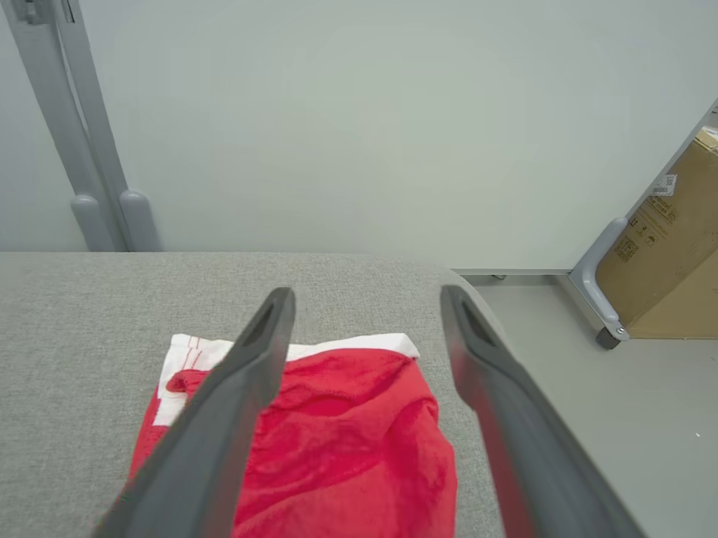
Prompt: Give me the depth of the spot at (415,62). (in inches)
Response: 19.6 in

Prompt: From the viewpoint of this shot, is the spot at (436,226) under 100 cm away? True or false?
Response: true

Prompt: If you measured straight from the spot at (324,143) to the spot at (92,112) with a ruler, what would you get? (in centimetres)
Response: 31.2 cm

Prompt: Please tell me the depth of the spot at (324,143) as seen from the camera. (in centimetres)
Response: 56.1 cm

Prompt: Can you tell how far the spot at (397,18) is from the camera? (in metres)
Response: 0.462 m

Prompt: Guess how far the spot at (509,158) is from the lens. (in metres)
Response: 0.606 m

